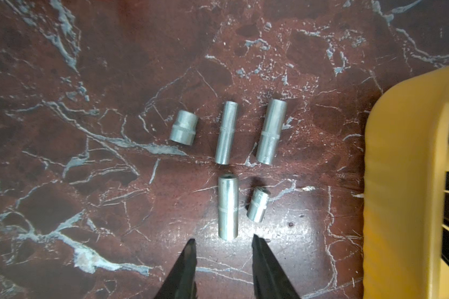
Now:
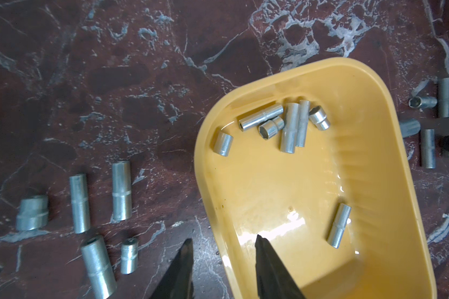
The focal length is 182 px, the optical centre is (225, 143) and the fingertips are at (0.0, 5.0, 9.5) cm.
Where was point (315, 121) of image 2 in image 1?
out of view
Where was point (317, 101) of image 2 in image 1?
out of view
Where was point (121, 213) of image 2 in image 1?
[266, 155]
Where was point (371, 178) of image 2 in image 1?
out of view
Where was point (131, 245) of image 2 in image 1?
[265, 194]
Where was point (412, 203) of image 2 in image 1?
out of view
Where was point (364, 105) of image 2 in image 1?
out of view
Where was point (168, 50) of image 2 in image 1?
out of view
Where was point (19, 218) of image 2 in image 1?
[175, 128]
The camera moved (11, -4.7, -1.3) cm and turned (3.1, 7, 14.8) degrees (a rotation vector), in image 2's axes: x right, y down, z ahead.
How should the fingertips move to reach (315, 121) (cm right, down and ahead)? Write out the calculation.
In image 1: out of view, so can't triangulate
Depth by eye ≈ 19.4 cm
Right of the camera = (x − centre x) × depth ÷ focal length = (315 − 225) × 19.4 ÷ 182 = 9.6 cm
Down from the camera = (y − centre y) × depth ÷ focal length = (121 − 143) × 19.4 ÷ 182 = -2.3 cm
Offset = (right, down, depth) − fingertips = (9.6, -2.3, 19.4) − (0.0, 5.0, 9.5) = (9.6, -7.3, 9.9) cm
Would closing now pinch that exact spot? no
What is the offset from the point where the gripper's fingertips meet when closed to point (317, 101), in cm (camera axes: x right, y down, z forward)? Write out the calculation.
In image 1: out of view, so can't triangulate
Depth by eye ≈ 19.9 cm
Right of the camera ≈ 10.1 cm
Down from the camera ≈ -4.3 cm
Offset = (right, down, depth) − fingertips = (10.1, -4.3, 19.9) − (0.0, 5.0, 9.5) = (10.1, -9.3, 10.4) cm
Would closing now pinch that exact spot? no
